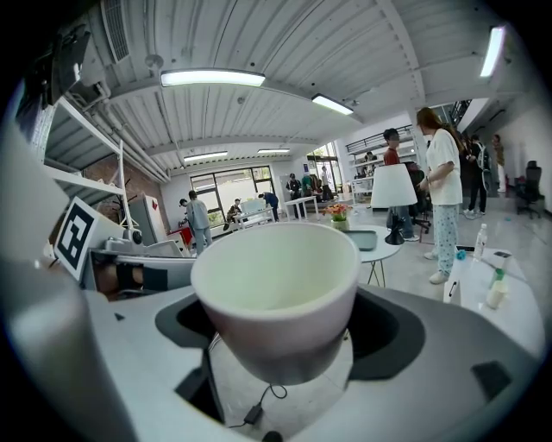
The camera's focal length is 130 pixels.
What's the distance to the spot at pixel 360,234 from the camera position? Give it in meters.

The camera is 0.70 metres from the spot at pixel 360,234.

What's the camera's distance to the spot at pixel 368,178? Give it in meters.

Looks like 3.07 metres.

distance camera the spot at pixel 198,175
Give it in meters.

That's 4.37 metres.

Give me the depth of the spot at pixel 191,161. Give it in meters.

It's 3.75 metres away.

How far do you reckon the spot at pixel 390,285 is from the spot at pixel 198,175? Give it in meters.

approx 5.84 metres

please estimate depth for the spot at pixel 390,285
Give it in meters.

Around 0.99 metres.

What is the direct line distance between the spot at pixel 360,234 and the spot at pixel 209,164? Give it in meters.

Around 5.20 metres, point to point.

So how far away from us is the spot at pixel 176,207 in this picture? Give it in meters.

Depth: 3.95 metres.

